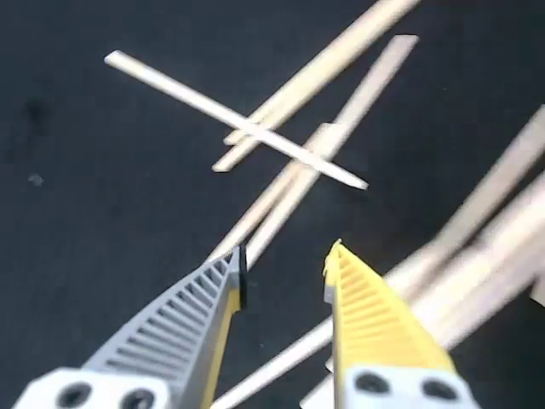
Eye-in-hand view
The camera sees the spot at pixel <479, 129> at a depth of 22.2 cm.
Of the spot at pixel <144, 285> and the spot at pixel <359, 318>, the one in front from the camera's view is the spot at pixel <359, 318>.
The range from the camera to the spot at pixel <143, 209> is 25.7 cm.
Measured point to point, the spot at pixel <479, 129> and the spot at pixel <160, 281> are 21.3 cm apart.
